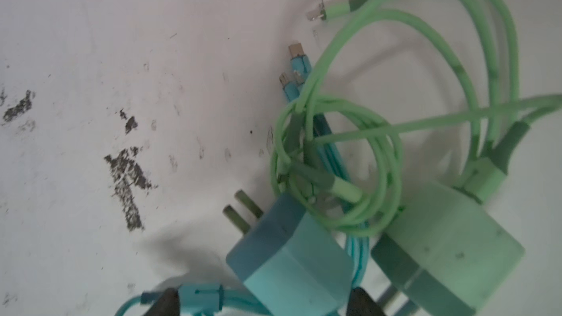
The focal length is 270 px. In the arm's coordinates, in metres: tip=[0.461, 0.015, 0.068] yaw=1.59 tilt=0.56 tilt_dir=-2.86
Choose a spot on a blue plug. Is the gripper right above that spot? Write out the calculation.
Blue plug: at (291, 264)
Spot straight below the gripper: (270, 276)
Error right in the image ≈ 0.009 m
Error up in the image ≈ 0.006 m
Image right, in the arm's axes = (cos(yaw), sin(yaw)) = (cos(1.59), sin(1.59)) = (-0.019, 1.000)
Image up, in the arm's axes = (-sin(yaw), cos(yaw)) = (-1.000, -0.019)
Move = error right × image right + error up × image up = 0.009 × (-0.019, 1.000) + 0.006 × (-1.000, -0.019) = (-0.006, 0.009) m
New position = tip + move = (0.461, 0.015) + (-0.006, 0.009) = (0.455, 0.024) m
Length of the move = √((-0.006)² + 0.009²) = 0.011 m
Lined up (within 0.02 m)? 0.011 < 0.02, so yes
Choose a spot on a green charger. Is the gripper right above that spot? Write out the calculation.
Green charger: at (451, 256)
Spot straight below the gripper: (270, 276)
Error right in the image ≈ 0.073 m
Error up in the image ≈ 0.011 m
Image right, in the arm's axes = (cos(yaw), sin(yaw)) = (cos(1.59), sin(1.59)) = (-0.019, 1.000)
Image up, in the arm's axes = (-sin(yaw), cos(yaw)) = (-1.000, -0.019)
Move = error right × image right + error up × image up = 0.073 × (-0.019, 1.000) + 0.011 × (-1.000, -0.019) = (-0.012, 0.073) m
New position = tip + move = (0.461, 0.015) + (-0.012, 0.073) = (0.449, 0.088) m
Length of the move = √((-0.012)² + 0.073²) = 0.074 m
Lined up (within 0.02 m)? 0.074 ≥ 0.02, so no
